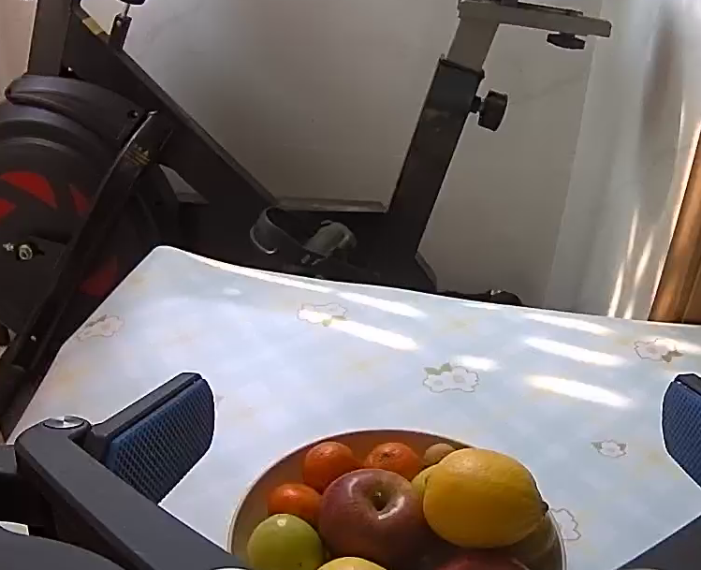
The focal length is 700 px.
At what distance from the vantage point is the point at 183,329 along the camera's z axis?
60.1cm

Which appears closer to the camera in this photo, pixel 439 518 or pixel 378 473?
pixel 439 518

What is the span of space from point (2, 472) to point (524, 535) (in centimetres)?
32.0

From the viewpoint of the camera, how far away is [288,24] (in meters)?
1.156

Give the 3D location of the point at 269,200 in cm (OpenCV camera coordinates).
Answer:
(-12.1, -12.3, 102.1)

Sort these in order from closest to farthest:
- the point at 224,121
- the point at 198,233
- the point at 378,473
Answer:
1. the point at 378,473
2. the point at 198,233
3. the point at 224,121

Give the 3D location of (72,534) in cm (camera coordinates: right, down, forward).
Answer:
(-3.6, 3.2, 8.0)

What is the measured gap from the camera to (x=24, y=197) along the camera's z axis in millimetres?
1035

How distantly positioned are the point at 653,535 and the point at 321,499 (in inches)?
8.77

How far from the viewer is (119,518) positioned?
0.075 m

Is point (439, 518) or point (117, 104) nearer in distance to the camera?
point (439, 518)

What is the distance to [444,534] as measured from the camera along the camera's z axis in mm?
353

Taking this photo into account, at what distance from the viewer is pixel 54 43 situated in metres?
0.921

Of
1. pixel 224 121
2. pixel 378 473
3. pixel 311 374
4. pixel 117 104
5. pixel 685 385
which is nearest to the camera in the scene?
pixel 685 385

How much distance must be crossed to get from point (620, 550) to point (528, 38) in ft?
3.085

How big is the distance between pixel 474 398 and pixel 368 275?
31.0cm

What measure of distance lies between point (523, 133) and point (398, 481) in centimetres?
96.0

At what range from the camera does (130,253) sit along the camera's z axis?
3.477 feet

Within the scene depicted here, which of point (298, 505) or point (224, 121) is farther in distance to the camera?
point (224, 121)

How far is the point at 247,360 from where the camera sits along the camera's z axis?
1.876 ft

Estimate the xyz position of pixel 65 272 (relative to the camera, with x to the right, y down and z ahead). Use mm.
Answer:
(-464, -11, 1063)

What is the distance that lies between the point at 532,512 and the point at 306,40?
3.286 feet

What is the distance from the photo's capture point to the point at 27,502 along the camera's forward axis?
0.091 meters
